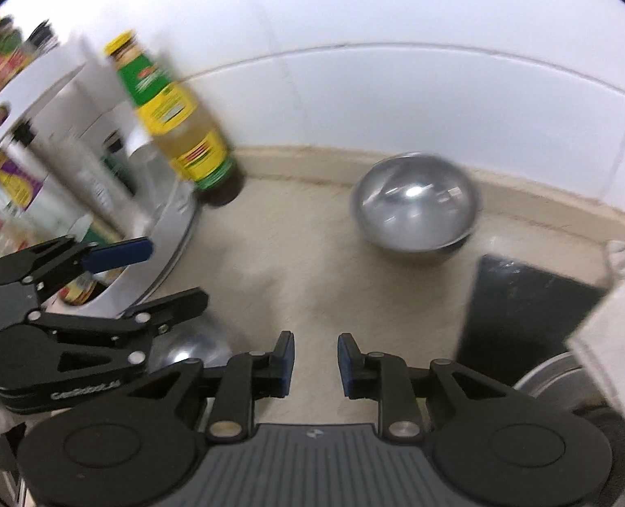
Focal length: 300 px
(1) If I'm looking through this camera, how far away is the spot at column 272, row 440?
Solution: About 5.2 cm
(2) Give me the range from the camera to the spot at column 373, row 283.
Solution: About 27.8 cm
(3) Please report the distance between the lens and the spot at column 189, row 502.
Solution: About 3.3 cm
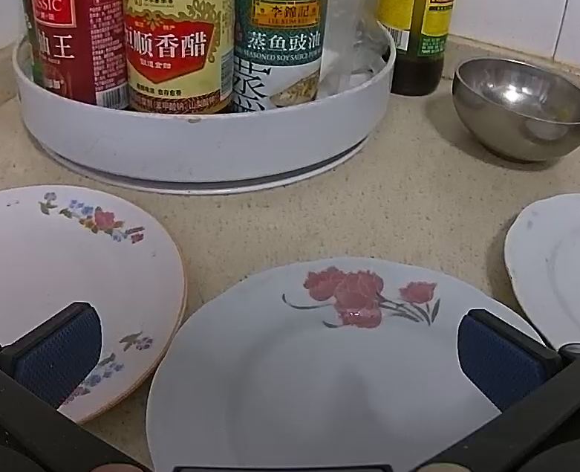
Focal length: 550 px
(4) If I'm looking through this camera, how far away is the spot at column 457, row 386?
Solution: About 22.9 cm
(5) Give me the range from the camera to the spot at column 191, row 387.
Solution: About 21.1 cm
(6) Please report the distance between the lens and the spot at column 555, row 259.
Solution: About 29.4 cm
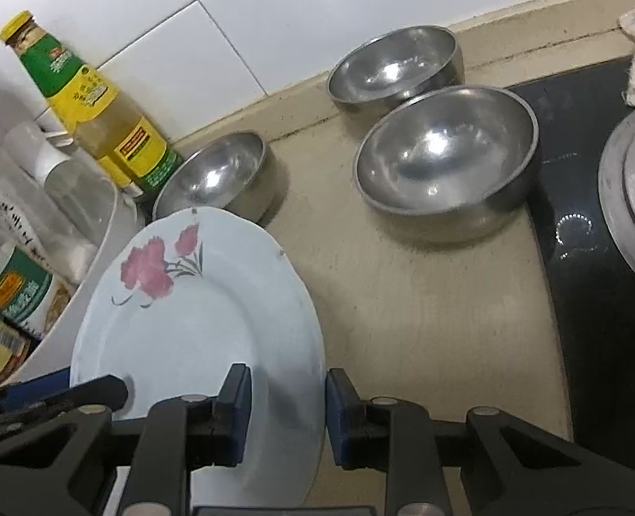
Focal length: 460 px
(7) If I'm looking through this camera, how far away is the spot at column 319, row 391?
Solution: About 13.9 cm
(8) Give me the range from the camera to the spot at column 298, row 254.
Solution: About 34.3 cm
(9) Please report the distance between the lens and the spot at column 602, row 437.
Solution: About 16.4 cm
